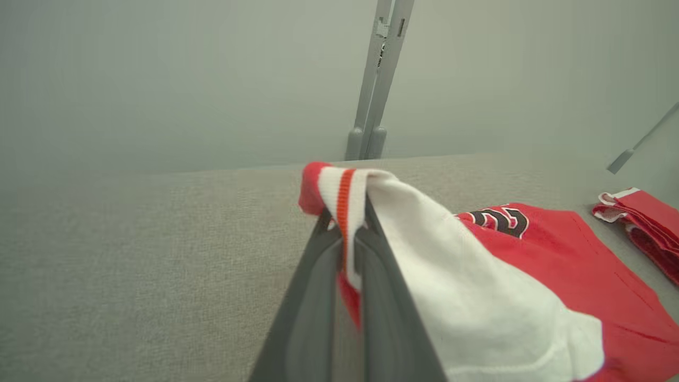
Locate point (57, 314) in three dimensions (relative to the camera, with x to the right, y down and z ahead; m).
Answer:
(-0.221, 0.104, 0.188)

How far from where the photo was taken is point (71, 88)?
0.455 meters

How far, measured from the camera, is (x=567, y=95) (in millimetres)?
790

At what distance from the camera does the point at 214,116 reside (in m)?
0.568

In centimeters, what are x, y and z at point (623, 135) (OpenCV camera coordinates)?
(118.0, -19.6, 101.5)

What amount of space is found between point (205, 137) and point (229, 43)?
0.719ft

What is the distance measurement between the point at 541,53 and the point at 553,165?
371 mm

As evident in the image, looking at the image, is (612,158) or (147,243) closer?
(147,243)

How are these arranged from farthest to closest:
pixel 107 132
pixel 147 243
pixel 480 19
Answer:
pixel 480 19 > pixel 107 132 > pixel 147 243

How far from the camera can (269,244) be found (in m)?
0.262

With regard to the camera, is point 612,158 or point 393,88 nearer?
point 393,88

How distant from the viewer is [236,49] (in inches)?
19.36

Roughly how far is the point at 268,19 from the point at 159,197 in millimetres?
373

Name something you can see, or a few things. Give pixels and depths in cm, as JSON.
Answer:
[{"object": "garment", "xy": [556, 276], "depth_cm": 26.5}]

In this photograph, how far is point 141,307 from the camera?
0.661 ft

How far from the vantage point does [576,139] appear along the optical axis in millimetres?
959

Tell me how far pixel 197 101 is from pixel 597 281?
2.305 ft

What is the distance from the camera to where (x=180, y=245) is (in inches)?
9.77
